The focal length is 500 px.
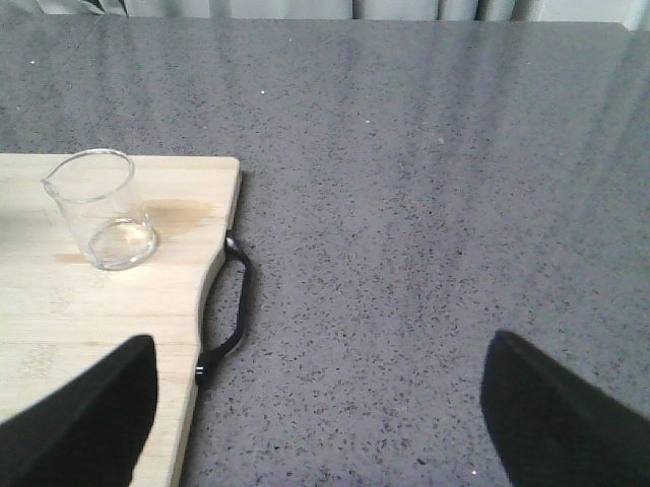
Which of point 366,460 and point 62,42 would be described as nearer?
point 366,460

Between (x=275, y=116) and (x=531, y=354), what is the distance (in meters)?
0.42

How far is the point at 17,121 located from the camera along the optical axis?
472mm

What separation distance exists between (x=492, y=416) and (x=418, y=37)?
590 mm

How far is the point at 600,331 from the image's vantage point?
310 mm

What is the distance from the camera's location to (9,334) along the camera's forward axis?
282 millimetres

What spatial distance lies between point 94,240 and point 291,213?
0.14 metres

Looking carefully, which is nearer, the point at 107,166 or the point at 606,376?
the point at 606,376

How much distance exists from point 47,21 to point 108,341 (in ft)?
1.77

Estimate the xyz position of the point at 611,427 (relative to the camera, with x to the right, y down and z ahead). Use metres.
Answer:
(0.043, 0.030, 0.077)

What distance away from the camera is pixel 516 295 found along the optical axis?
1.084 ft

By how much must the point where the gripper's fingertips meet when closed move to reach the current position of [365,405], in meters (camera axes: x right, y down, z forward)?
(0.019, 0.063, 0.156)

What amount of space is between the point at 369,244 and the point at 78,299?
19.2 cm

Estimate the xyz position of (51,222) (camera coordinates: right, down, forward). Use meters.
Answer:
(-0.193, -0.007, 0.349)

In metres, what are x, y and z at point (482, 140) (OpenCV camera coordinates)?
(0.143, -0.085, 0.462)

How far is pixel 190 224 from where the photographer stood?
1.142ft

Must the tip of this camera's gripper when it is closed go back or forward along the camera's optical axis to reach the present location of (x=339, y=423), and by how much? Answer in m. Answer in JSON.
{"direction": "forward", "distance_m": 0.148}

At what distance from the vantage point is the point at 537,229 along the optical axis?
37.6 cm

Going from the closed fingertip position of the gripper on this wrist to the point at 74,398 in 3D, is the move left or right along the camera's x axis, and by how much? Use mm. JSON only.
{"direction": "left", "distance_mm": 43}

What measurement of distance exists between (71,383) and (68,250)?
272 millimetres

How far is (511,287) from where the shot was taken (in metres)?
0.34

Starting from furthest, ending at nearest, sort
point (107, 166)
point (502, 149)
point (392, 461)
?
point (502, 149) > point (107, 166) > point (392, 461)

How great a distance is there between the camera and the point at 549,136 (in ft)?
1.53

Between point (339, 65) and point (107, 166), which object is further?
point (339, 65)

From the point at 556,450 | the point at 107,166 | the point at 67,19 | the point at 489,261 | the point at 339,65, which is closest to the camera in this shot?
the point at 556,450

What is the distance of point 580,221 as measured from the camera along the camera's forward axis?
0.38 metres

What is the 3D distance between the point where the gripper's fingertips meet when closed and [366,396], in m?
0.17
